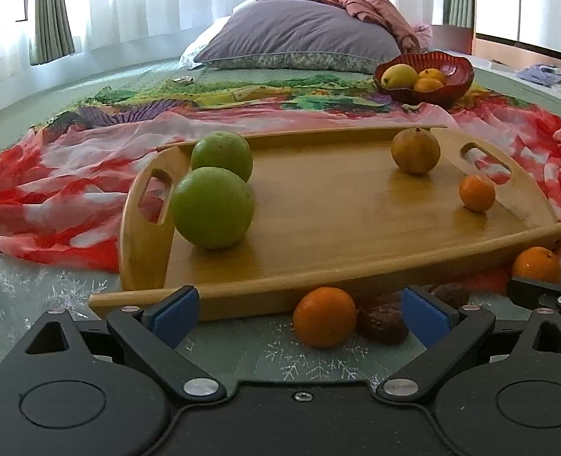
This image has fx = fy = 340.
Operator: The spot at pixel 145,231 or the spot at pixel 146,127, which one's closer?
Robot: spot at pixel 145,231
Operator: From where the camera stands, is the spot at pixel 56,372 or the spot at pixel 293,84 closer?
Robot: spot at pixel 56,372
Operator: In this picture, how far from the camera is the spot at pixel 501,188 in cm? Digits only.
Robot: 28.0
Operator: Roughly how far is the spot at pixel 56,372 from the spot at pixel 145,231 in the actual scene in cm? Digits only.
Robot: 18.9
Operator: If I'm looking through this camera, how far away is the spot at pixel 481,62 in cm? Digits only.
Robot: 118.4
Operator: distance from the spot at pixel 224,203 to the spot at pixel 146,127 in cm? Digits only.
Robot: 34.1
